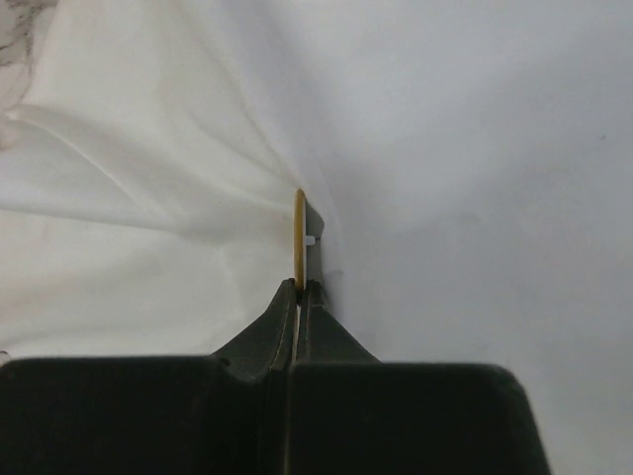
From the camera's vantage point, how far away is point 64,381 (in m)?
0.032

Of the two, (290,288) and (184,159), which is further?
(184,159)

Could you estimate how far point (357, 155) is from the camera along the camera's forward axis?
6.32 inches

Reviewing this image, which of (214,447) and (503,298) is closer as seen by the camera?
(214,447)

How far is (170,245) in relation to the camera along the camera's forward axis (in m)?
0.184

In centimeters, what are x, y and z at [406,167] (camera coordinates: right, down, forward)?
(3.5, -3.0, 15.7)

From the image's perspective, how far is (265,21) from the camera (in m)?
0.160

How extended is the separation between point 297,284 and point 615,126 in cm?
12.7

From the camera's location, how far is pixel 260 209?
0.555 ft

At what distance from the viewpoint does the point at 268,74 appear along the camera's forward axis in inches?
6.44

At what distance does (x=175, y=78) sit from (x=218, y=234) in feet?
0.238

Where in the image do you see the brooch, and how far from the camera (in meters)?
(299, 242), 0.144 meters

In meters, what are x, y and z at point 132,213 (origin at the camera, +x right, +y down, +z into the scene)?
(-0.089, -0.014, 0.182)

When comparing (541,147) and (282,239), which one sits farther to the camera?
(282,239)

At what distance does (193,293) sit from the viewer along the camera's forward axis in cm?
18.8

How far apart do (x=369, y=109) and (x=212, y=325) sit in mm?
123

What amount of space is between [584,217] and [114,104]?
8.22 inches

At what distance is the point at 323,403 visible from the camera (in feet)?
0.102
